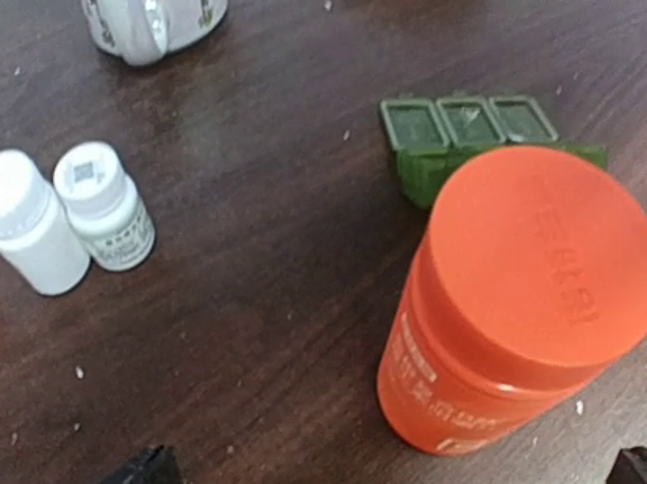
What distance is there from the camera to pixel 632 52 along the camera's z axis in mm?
297

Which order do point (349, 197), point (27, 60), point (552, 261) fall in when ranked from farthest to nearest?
point (27, 60) → point (349, 197) → point (552, 261)

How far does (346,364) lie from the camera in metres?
0.193

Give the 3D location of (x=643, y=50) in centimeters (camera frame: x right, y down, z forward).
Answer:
(21.9, -13.2, 30.0)

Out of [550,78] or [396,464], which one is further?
[550,78]

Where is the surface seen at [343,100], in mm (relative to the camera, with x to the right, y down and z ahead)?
(9, -72, 263)

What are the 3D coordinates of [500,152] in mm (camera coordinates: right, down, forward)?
(38, -20, 109)

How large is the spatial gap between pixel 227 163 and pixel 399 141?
81mm

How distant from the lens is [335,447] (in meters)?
0.177

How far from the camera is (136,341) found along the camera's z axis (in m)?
0.197

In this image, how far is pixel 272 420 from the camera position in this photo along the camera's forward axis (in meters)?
0.182

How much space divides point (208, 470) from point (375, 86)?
0.202 meters

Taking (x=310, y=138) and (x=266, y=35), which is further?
(x=266, y=35)

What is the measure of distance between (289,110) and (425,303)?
17.7 cm

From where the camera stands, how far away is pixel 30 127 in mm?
255

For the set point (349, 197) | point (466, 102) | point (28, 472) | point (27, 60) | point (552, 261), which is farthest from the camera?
point (27, 60)

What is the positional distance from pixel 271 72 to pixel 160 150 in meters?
0.075

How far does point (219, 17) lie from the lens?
11.34 inches

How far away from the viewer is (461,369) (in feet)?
0.332

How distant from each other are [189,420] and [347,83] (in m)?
0.183

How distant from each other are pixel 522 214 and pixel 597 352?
3.2 centimetres

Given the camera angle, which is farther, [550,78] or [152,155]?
[550,78]

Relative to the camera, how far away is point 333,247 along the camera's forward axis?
219mm
